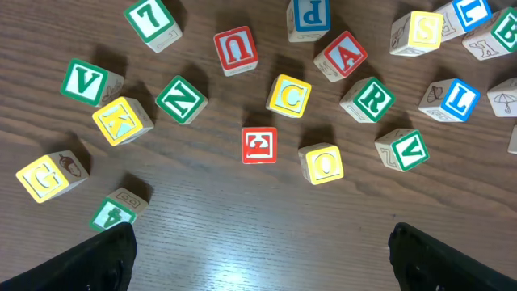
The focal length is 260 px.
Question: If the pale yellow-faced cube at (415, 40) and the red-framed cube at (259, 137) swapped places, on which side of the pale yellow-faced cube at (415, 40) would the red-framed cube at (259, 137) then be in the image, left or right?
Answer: right

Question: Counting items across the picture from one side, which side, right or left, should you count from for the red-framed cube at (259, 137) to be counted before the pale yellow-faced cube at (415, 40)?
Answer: left

